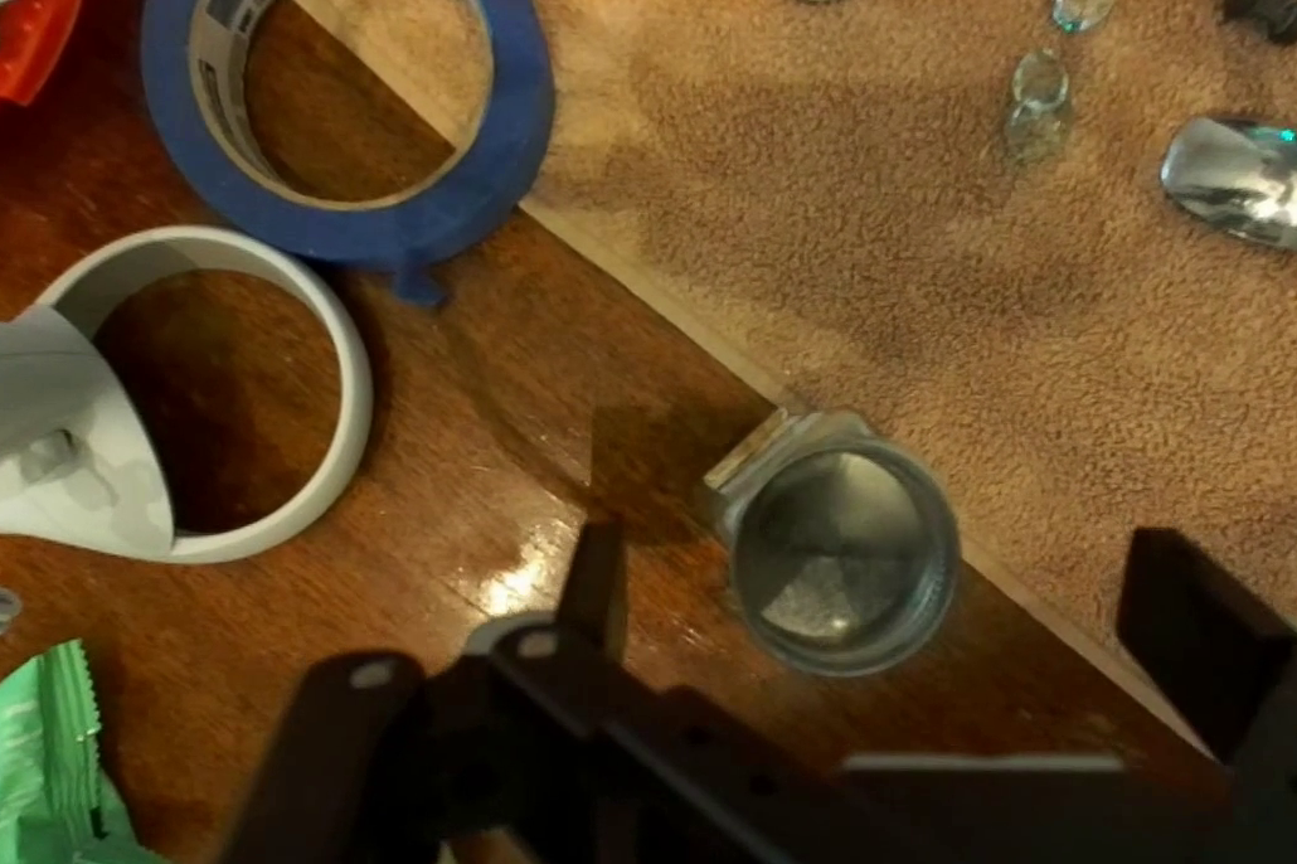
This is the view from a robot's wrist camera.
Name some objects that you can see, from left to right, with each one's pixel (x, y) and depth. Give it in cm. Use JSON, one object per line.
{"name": "blue tape roll", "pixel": [194, 52], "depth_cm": 25.0}
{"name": "small glass vial", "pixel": [1039, 122], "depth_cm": 28.6}

